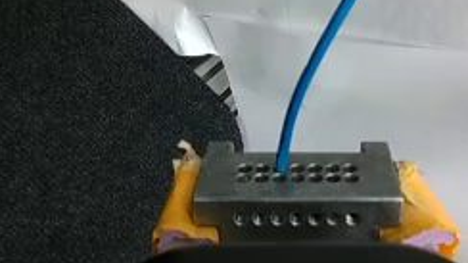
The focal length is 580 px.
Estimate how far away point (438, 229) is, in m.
0.112
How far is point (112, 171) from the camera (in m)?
0.422
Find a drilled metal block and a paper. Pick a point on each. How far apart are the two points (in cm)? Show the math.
Drilled metal block: at (330, 202), depth ≈ 11.6 cm
Paper: at (461, 108), depth ≈ 36.4 cm
Offset across the image ≈ 10.2 cm
Depth offset = 36.4 - 11.6 = 24.8 cm
Total distance = √(offset across the image² + depth offset²) = √(10.2² + 24.8²) = 26.8 cm
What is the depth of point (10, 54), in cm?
41.6
